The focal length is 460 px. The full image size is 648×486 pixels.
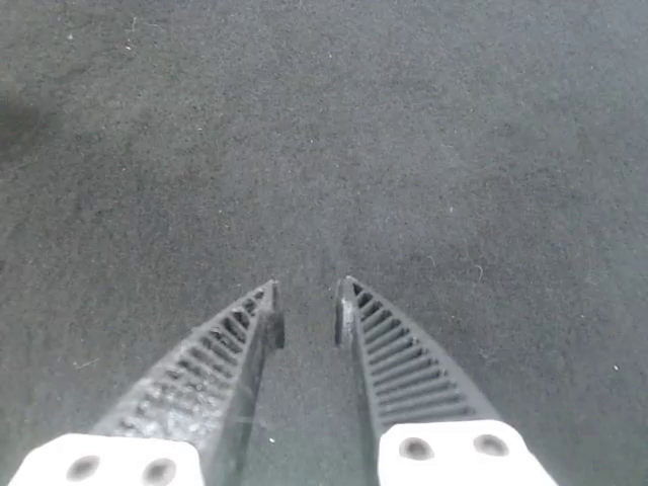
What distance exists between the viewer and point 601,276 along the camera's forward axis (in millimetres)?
173

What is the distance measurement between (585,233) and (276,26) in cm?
16.0

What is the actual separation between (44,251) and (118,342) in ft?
0.16

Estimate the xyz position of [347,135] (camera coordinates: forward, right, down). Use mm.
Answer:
(195, 13, -43)

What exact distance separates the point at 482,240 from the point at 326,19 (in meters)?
0.12

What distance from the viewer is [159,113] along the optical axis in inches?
7.86

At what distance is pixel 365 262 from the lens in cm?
17.6

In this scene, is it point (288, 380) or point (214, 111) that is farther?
point (214, 111)

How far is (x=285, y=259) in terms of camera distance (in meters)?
0.18

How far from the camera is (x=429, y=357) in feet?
0.33

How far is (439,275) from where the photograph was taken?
174 mm

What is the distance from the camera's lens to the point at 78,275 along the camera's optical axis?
0.577 ft

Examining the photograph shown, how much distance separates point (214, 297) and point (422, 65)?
0.443 ft

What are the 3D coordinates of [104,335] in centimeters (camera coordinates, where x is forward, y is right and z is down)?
(16.8, -7.8, 3.6)

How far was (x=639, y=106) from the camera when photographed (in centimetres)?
19.7

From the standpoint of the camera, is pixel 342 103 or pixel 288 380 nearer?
pixel 288 380

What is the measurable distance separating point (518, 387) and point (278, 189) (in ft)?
0.38

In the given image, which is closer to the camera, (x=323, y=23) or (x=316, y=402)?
(x=316, y=402)

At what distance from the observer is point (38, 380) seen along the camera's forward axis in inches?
6.44

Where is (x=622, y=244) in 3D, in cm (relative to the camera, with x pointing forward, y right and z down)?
(17.7, 11.7, 0.3)

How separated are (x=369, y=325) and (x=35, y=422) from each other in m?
0.13
